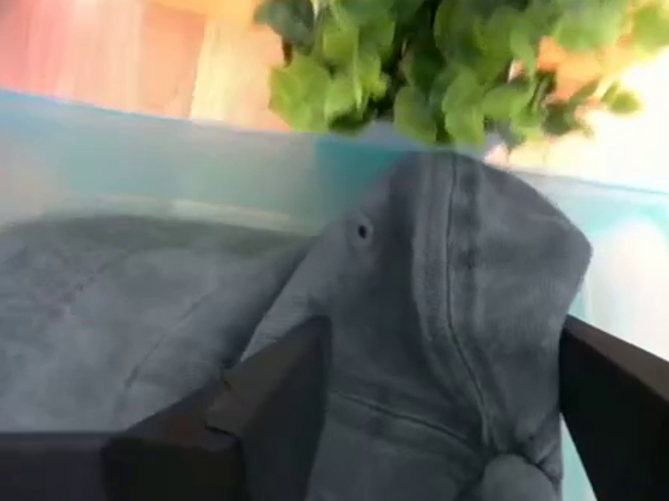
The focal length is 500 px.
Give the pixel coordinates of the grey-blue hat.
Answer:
(418, 340)

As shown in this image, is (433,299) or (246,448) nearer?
(246,448)

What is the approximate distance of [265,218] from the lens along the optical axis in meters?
0.22

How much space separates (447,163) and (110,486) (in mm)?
87

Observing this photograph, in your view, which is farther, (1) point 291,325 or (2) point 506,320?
(1) point 291,325

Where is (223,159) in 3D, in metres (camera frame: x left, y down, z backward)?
(0.048, -0.040, -0.221)

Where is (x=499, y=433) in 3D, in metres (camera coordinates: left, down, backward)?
(-0.033, 0.037, -0.095)

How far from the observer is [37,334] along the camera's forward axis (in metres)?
0.15

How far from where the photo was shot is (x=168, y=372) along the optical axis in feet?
0.46

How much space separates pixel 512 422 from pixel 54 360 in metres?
0.12

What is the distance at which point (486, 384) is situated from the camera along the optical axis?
0.10 metres

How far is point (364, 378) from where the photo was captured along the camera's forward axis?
0.370 ft

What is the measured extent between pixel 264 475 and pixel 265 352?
22mm

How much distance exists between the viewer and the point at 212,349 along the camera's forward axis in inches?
5.56

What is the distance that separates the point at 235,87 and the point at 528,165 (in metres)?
0.14

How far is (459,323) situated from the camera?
0.317ft

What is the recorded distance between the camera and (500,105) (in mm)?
122
